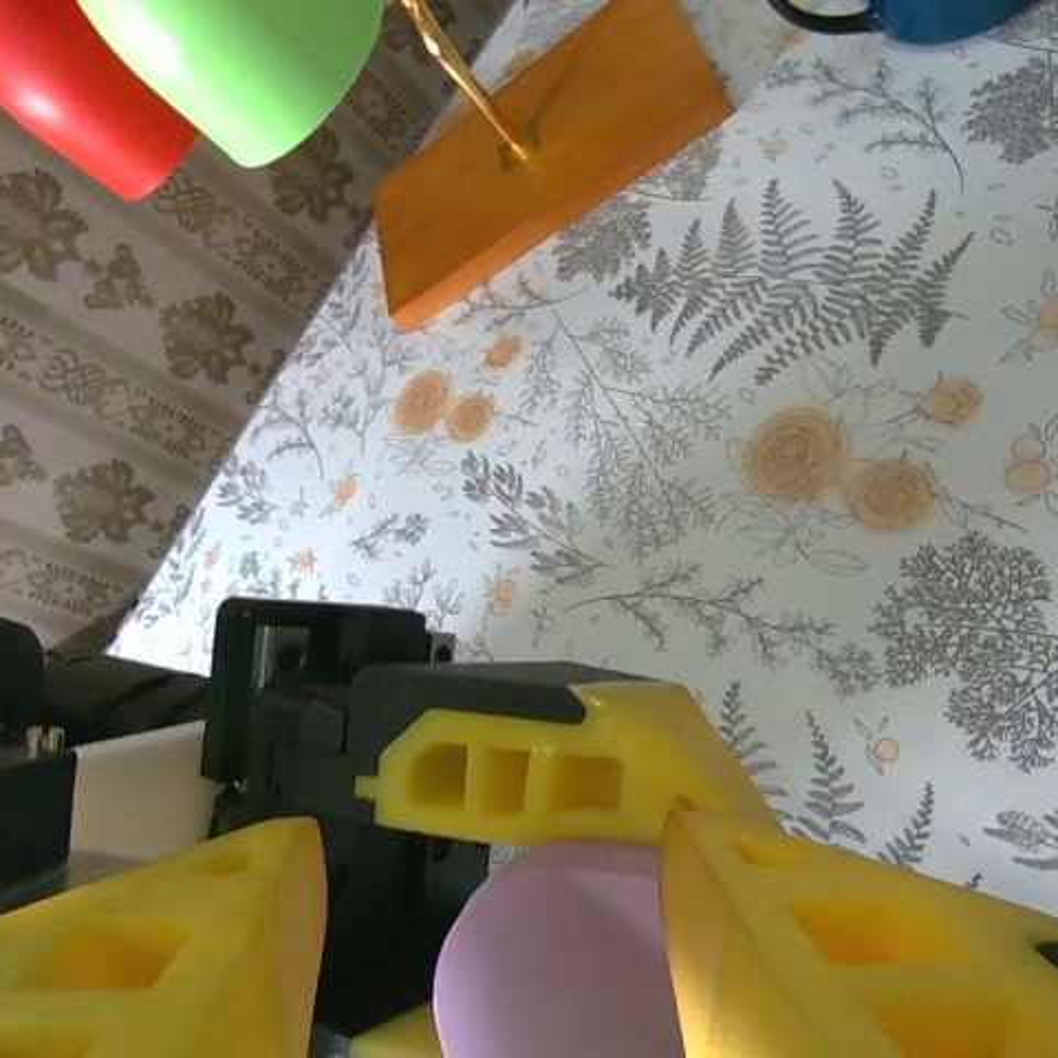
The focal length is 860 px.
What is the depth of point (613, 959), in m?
0.113
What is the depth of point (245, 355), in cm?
64.9
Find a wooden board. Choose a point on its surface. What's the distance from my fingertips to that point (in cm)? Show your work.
Where the fingertips would meet: pixel (493, 856), depth ≈ 9.3 cm
Wooden board: pixel (543, 144), depth ≈ 47.3 cm
Forward = object depth − fingertip depth = 47.3 − 9.3 = 38.0 cm
Right of the fingertips ≈ 3.2 cm
Down from the fingertips ≈ -24.7 cm
Straight-line distance = √(forward² + right² + down²) = √(38.0² + 3.2² + (-24.7)²) = 45.4 cm
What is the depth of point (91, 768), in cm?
13.9
